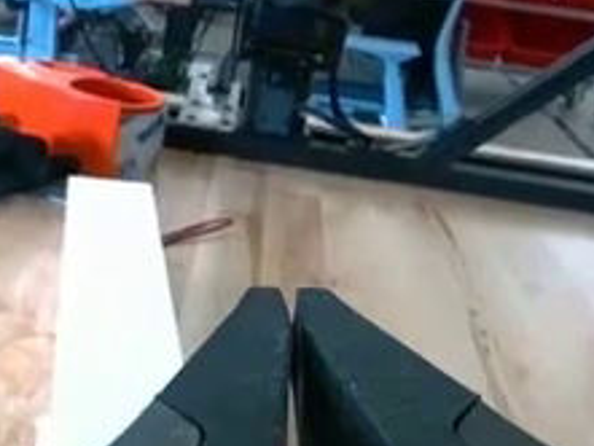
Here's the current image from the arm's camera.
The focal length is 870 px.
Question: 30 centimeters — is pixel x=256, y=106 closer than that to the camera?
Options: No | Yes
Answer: No

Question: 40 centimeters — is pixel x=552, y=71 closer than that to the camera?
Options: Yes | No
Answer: No

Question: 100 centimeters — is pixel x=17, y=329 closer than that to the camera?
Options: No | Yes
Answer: Yes

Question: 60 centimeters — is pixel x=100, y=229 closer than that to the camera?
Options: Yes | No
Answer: Yes

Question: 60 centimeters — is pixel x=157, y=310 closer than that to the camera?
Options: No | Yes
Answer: Yes

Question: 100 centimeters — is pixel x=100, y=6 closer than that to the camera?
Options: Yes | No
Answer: No

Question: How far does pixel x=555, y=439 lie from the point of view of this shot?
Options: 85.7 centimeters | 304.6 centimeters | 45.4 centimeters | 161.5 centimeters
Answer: 45.4 centimeters

